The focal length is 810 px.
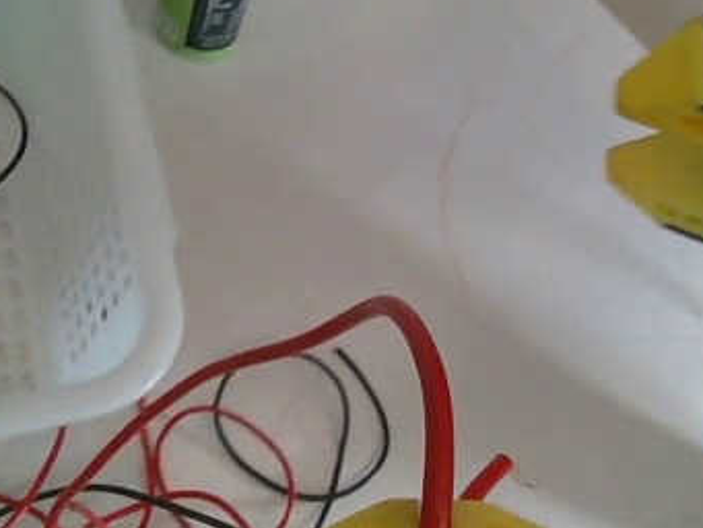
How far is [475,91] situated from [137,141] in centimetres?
29.8

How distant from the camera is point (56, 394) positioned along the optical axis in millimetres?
274

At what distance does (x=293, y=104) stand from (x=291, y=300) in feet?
0.45

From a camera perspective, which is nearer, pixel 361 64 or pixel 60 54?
pixel 60 54

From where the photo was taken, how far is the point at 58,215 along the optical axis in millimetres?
383

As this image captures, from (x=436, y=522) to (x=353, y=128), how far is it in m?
0.44

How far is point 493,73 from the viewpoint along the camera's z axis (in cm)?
58.1

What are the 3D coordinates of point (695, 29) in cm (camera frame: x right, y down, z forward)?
(11.2, -7.6, 25.2)

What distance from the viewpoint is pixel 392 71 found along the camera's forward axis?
1.797 feet

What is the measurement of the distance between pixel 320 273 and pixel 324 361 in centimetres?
5.2

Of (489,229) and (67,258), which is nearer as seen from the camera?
(67,258)

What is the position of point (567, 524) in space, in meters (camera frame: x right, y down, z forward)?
(0.115, 0.139, 0.425)

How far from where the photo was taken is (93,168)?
1.140ft

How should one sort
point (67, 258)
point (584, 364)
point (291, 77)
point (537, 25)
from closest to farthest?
point (67, 258), point (584, 364), point (291, 77), point (537, 25)

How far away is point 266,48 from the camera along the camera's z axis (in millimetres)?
521

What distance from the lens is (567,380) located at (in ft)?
1.54

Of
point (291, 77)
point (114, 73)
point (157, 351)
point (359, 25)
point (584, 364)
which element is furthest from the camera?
point (359, 25)

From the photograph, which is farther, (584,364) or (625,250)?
(625,250)

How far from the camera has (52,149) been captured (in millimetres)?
391

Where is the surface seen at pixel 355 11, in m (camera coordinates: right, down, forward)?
(0.003, -0.177, 0.565)

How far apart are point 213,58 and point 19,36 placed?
11.8 cm

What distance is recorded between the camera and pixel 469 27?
596mm

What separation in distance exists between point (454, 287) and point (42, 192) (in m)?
0.23
